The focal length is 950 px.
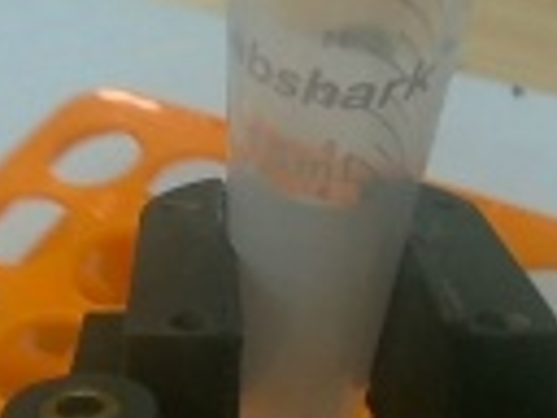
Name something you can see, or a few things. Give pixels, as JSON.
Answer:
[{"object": "clear conical tube", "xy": [337, 167]}]

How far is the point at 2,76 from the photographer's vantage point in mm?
285

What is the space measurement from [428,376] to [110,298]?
0.086m

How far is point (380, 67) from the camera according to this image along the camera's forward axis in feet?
0.221

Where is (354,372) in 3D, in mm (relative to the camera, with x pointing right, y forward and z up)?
(7, 94, -16)

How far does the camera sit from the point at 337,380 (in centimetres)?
9.4

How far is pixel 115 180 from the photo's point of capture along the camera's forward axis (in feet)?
0.590

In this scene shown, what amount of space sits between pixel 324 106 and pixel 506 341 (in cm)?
2.4

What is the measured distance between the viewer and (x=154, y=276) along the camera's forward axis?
0.278 ft

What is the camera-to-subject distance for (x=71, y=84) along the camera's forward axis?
281 mm

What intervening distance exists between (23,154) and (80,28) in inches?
4.97

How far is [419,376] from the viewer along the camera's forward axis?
0.274 ft

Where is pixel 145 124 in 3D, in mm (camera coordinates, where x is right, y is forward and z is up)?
(-27, 190, 17)

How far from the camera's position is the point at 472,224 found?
0.314 ft
